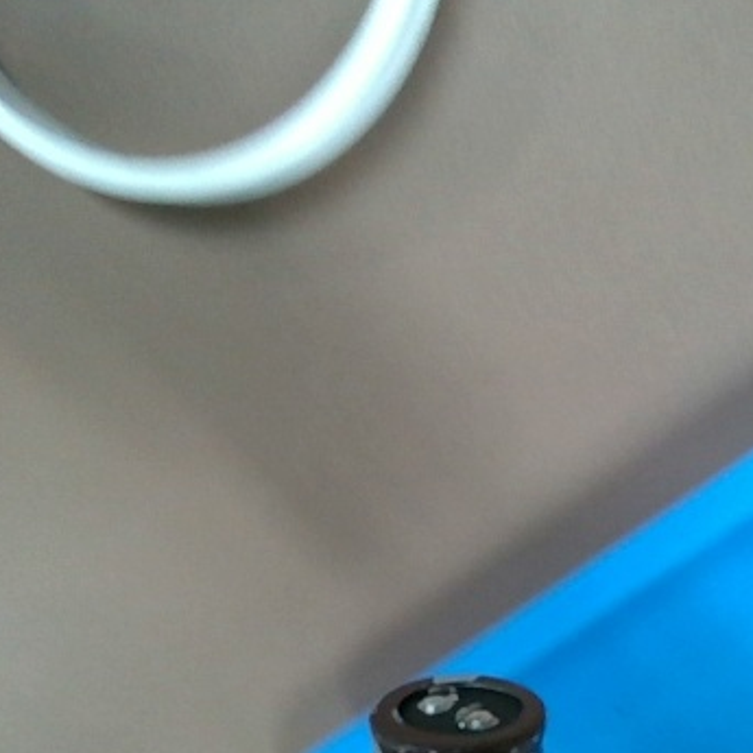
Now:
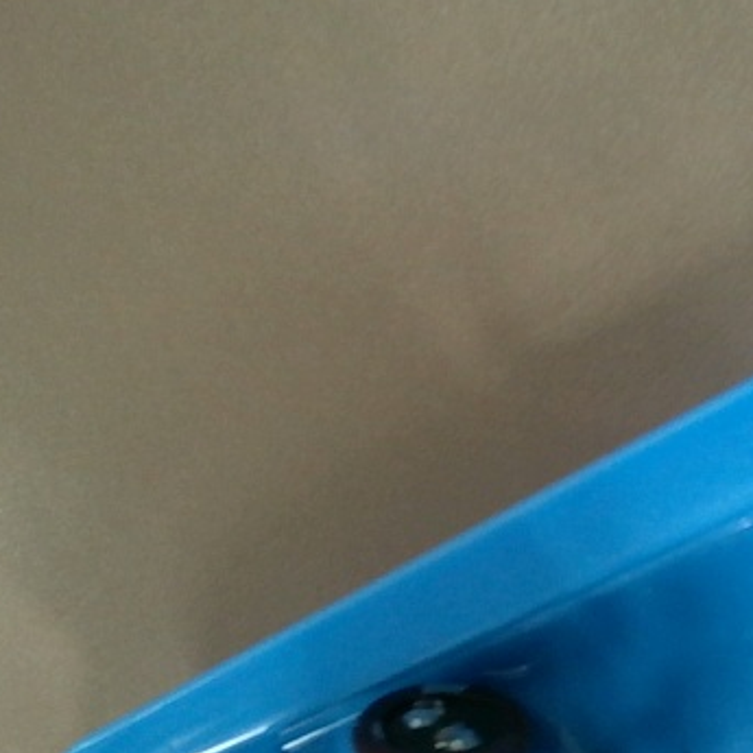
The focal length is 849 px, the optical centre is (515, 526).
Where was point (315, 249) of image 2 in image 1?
[400, 489]
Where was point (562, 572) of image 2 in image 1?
[545, 633]
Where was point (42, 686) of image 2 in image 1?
[253, 731]
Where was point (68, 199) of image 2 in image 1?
[265, 475]
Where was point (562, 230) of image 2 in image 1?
[520, 472]
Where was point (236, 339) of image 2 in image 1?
[361, 534]
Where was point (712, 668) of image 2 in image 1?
[620, 664]
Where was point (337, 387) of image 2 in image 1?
[416, 552]
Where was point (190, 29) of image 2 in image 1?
[329, 396]
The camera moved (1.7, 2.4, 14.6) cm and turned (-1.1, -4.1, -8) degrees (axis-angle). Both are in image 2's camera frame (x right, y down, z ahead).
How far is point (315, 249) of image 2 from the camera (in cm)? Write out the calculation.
In image 1: (400, 489)
Lens distortion: small
Corrected for the turn = (400, 489) rotated by (1.1, 4.1, 8) degrees = (468, 462)
Parallax in y = 462 - 249 = 213 px
Pixels from centre = 462 - 526 = -64 px
Depth = (focal length * move down - pixels from centre * move ahead) / parallax = (849 * 2.4 - (-64) * 14.6) / 213 = (2037.6 - (-934.4)) / 213 = 2972 / 213 = 14.0 cm
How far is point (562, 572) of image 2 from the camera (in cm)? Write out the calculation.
In image 1: (545, 633)
Lens distortion: small
Corrected for the turn = (545, 633) rotated by (1.1, 4.1, 8) degrees = (592, 624)
Parallax in y = 624 - 572 = 52 px
Pixels from centre = 624 - 526 = 98 px
Depth = (focal length * move down - pixels from centre * move ahead) / parallax = (849 * 2.4 - 98 * 14.6) / 52 = (2037.6 - 1430.8) / 52 = 606.8 / 52 = 11.7 cm
